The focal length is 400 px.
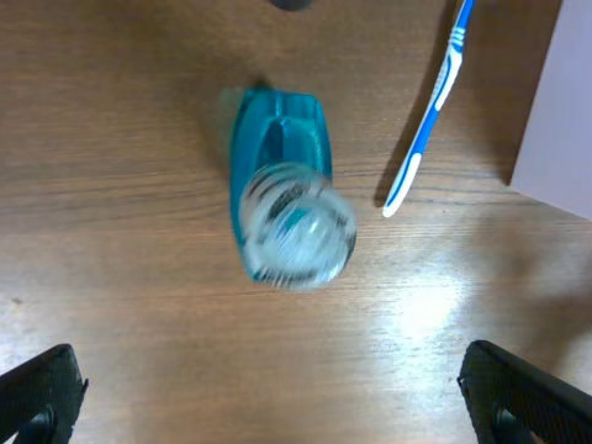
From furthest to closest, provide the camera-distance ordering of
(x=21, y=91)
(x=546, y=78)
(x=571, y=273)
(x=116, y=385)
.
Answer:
1. (x=571, y=273)
2. (x=116, y=385)
3. (x=546, y=78)
4. (x=21, y=91)

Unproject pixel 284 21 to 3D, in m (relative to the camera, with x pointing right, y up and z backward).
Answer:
(-0.008, 0.125, -0.250)

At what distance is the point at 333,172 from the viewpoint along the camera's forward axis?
0.29 metres

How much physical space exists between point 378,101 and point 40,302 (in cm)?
28.1

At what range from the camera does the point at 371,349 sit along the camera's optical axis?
34.0 cm

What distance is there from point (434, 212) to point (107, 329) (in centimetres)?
26.4

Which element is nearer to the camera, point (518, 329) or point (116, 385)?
point (116, 385)

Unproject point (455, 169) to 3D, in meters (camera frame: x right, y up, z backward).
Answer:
(0.117, 0.039, -0.300)

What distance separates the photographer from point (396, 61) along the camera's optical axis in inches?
10.56

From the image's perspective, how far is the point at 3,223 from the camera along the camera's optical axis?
10.28 inches

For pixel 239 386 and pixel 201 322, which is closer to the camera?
pixel 201 322

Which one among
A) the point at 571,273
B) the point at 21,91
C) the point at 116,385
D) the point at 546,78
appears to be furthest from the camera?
the point at 571,273

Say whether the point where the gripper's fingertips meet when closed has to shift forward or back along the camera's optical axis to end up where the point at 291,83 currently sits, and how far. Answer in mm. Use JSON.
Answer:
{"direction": "forward", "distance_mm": 167}

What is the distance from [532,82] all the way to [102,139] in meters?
0.30

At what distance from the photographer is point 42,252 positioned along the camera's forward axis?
27.1cm

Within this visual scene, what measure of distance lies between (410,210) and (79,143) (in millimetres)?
236

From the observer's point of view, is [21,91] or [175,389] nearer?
[21,91]

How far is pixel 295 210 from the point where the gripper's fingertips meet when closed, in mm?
39

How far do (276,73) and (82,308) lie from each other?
0.22 meters

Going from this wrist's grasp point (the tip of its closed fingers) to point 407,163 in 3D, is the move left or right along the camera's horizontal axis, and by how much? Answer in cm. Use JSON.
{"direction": "right", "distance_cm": 8.4}

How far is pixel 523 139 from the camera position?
29.8 centimetres

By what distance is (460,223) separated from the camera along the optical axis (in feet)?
1.03

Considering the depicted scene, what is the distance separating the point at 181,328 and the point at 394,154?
0.21 metres

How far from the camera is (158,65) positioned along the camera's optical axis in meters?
0.25

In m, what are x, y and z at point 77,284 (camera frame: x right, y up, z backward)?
(-0.159, -0.045, -0.283)

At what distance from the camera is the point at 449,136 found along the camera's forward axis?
11.45 inches

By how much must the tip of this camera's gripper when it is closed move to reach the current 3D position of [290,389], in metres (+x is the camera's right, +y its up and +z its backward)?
(0.001, -0.108, -0.245)
